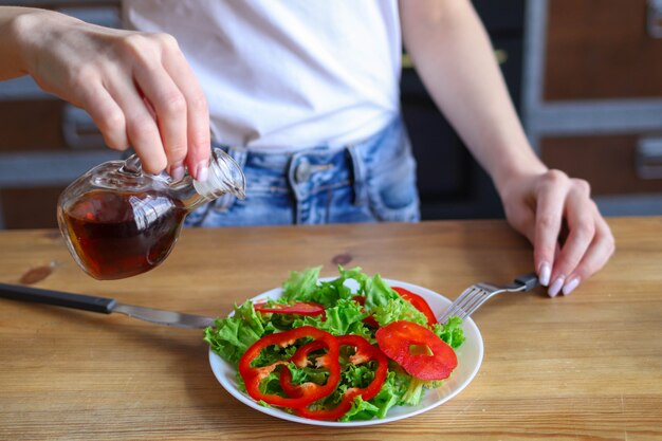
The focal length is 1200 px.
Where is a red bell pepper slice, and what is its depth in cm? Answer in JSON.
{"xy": [265, 370], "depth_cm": 100.7}
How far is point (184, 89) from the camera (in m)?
0.997
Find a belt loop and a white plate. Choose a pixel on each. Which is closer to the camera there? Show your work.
Belt loop: at (359, 176), depth: about 145.8 cm
White plate: at (396, 412), depth: about 97.9 cm
Depths: 97.9 < 145.8
Answer: white plate
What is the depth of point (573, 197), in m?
1.248
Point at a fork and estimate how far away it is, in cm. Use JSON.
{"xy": [485, 294], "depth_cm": 114.6}
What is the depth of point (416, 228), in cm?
134.1
